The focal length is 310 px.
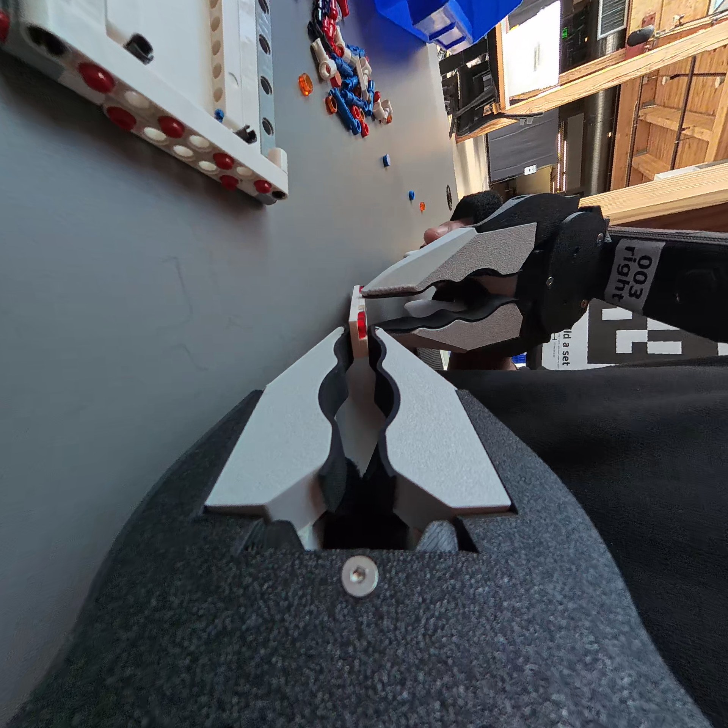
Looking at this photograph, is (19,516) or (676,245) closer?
(19,516)

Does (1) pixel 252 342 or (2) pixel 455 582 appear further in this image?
(1) pixel 252 342

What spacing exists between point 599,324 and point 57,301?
648 mm

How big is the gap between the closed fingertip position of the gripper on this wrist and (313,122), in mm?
115

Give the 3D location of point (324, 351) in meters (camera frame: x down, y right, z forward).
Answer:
(-0.005, -0.015, 0.116)

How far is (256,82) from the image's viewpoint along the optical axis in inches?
4.56

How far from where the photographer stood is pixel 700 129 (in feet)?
13.862

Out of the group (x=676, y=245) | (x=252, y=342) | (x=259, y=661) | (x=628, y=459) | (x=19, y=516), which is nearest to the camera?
(x=259, y=661)

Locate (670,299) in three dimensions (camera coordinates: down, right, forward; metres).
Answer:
(-0.033, 0.158, 0.158)

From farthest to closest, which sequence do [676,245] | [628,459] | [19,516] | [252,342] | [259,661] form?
[628,459], [676,245], [252,342], [19,516], [259,661]

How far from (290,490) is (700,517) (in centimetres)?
22.1

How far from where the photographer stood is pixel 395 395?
9.5 cm

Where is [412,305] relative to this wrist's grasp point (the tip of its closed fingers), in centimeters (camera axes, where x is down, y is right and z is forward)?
(-2.6, 3.3, 5.8)

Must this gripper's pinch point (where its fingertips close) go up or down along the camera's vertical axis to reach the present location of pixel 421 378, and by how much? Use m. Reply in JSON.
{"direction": "down", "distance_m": 0.019}

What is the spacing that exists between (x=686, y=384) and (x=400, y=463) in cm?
32.0

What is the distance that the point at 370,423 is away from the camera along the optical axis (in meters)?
0.205

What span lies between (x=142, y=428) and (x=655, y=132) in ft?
25.368

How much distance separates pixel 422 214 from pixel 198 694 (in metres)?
0.362

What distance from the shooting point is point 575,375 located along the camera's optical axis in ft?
1.033

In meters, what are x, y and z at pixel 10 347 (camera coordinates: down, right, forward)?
(-0.003, -0.074, 0.064)

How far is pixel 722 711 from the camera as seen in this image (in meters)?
0.123

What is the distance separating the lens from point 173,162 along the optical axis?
0.095 metres

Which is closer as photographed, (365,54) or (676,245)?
(676,245)

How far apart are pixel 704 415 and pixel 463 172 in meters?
5.308

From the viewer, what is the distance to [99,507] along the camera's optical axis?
0.076 metres

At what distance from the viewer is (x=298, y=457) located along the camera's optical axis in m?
0.075

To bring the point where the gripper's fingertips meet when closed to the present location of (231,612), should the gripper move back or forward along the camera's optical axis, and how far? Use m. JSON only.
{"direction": "back", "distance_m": 0.107}
